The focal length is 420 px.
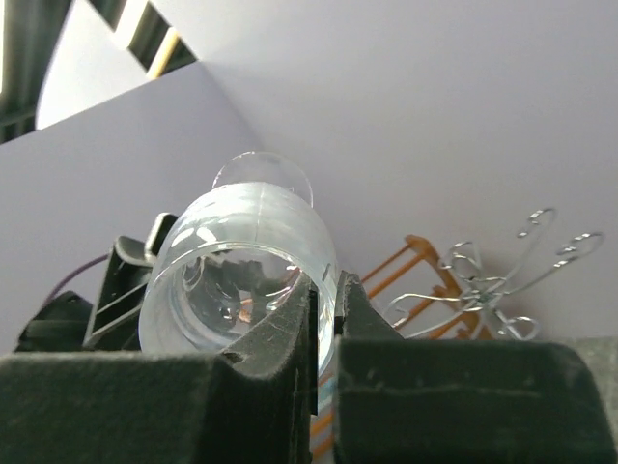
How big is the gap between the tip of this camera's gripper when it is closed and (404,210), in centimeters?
73.0

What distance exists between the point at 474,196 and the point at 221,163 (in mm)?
576

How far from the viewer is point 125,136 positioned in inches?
35.84

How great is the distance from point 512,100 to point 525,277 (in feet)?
1.089

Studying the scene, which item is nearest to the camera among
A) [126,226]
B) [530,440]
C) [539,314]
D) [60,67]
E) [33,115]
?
[530,440]

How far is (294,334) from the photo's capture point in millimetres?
89

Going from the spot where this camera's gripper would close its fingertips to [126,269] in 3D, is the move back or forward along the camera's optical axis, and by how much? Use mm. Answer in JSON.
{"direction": "forward", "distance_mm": 171}

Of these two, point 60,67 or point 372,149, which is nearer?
point 372,149

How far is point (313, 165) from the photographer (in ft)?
3.217

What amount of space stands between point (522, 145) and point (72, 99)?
134.6 cm

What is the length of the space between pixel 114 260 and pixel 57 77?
1319 mm

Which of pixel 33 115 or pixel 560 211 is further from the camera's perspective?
pixel 33 115

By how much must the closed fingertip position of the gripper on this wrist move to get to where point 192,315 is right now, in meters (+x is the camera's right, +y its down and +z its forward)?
(-0.055, 0.015, 0.023)

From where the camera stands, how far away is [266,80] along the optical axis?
0.924m

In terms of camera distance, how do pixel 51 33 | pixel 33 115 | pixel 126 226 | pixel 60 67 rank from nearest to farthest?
pixel 126 226 < pixel 60 67 < pixel 51 33 < pixel 33 115

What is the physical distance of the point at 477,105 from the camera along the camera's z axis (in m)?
0.615

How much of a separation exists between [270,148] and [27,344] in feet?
2.518

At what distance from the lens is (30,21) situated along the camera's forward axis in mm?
2885

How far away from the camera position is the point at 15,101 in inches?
142.46

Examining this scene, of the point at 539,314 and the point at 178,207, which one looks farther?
the point at 178,207

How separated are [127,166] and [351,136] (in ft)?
1.526

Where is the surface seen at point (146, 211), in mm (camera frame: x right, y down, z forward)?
(-331, -43, 896)

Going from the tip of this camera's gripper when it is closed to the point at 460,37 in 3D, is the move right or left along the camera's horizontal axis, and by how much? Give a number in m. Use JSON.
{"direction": "right", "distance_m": 0.207}

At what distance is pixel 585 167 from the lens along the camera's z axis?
55.2 centimetres

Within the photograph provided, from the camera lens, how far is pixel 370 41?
2.248ft

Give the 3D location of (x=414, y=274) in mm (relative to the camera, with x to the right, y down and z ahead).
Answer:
(225, 89, 870)

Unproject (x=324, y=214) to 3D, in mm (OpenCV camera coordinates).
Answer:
(42, -45, 1058)
